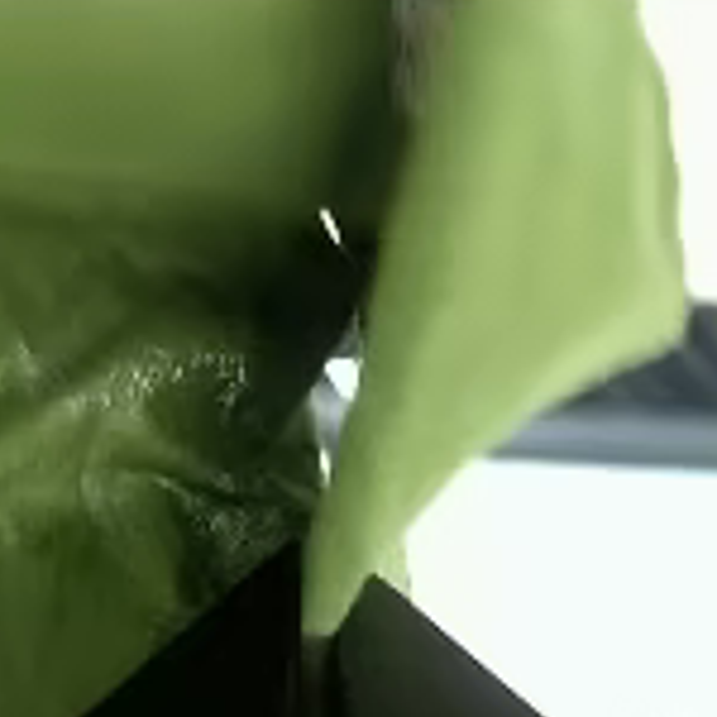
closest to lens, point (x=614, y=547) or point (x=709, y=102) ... point (x=709, y=102)
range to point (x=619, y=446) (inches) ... 13.4
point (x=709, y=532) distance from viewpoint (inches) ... 14.5
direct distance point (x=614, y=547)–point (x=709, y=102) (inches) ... 5.8
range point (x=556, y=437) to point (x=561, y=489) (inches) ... 0.8
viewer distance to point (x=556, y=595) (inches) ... 14.5
